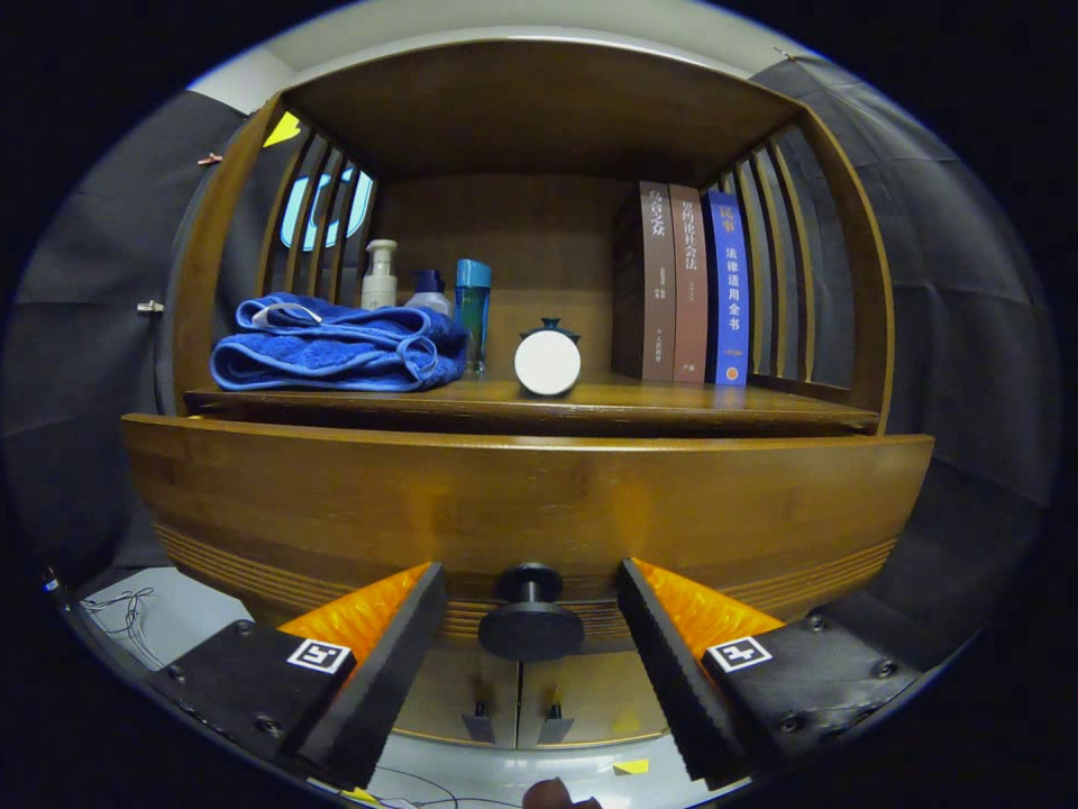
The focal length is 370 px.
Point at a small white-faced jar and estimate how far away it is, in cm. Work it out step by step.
Position in the image: (547, 360)
Edges: (513, 357), (581, 357)
Span in pixels = 581 - 513 = 68 px
True span ~ 3.8 cm
Depth = focal length * true span / span in pixels = 370 * 3.8 / 68 = 20.7 cm
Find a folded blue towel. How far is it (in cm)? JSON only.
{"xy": [336, 346], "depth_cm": 20.7}
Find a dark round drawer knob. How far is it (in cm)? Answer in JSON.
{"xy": [530, 621], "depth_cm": 11.2}
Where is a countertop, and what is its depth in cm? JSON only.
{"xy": [628, 405], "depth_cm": 18.7}
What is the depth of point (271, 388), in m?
0.20
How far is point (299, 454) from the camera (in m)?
0.13
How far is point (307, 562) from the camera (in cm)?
14.3
